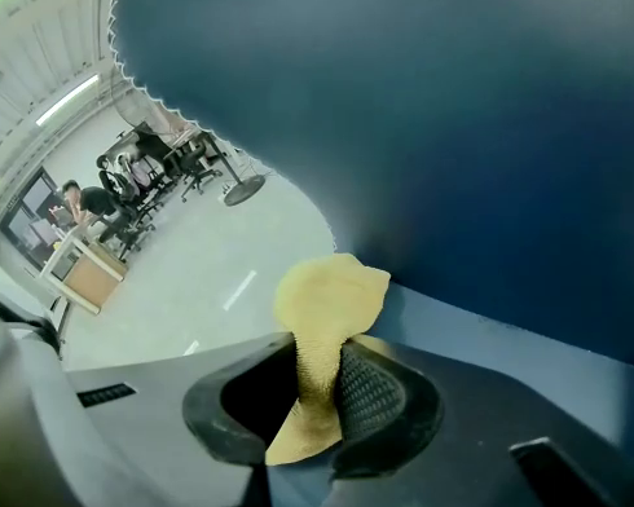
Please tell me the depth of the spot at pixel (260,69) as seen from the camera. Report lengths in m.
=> 0.058 m.
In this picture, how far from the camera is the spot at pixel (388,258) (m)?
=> 0.128 m.
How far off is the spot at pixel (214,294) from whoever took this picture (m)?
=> 0.938 m.
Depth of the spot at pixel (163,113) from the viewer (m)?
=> 3.373 m.
